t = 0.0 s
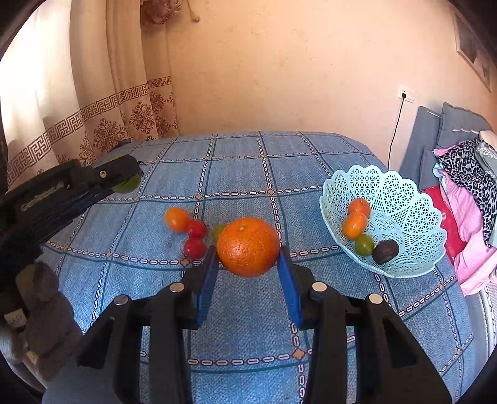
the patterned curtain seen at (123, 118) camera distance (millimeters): 563
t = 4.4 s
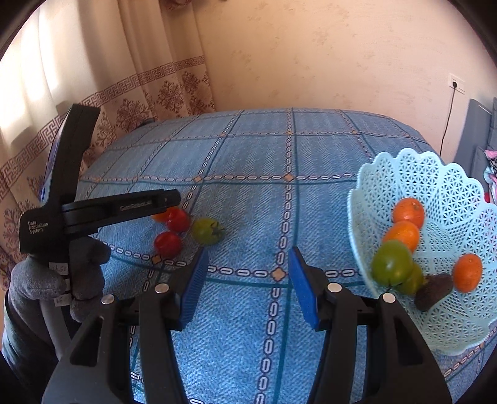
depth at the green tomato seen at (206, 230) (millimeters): 178
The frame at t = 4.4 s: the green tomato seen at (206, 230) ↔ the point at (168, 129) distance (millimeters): 371
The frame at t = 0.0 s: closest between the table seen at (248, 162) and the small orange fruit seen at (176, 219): small orange fruit
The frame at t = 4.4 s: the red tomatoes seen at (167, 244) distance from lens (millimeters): 176
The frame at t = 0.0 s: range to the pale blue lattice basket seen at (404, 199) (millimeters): 257
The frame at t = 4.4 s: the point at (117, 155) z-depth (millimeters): 378
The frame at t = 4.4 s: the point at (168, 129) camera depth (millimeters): 432
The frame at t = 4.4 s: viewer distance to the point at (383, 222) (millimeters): 160
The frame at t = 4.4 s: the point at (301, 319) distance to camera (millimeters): 128
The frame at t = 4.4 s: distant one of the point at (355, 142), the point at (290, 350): point at (355, 142)
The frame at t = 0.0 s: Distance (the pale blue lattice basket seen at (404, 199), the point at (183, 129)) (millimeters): 1174
